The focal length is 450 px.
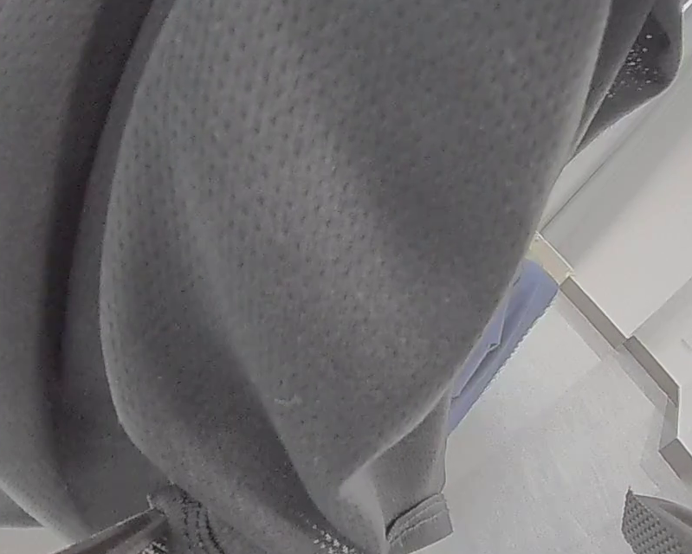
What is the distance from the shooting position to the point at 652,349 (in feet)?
6.821

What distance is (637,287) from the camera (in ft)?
6.500

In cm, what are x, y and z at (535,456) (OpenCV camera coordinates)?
(42.4, 41.2, 92.1)

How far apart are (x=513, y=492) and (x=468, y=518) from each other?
17.5cm

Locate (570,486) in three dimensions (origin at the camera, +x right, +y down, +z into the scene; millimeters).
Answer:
(511, 493, 904)

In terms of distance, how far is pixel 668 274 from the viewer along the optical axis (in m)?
1.880

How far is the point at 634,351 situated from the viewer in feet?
6.984

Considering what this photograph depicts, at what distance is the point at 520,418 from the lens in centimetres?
101.6

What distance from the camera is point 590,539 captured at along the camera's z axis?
0.788 m

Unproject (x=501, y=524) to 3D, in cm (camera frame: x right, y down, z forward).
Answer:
(26.4, 43.6, 69.4)

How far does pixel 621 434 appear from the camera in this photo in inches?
51.01

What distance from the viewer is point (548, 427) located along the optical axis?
3.483 feet

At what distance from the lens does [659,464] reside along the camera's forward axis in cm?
130.3

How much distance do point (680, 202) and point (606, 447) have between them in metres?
1.363
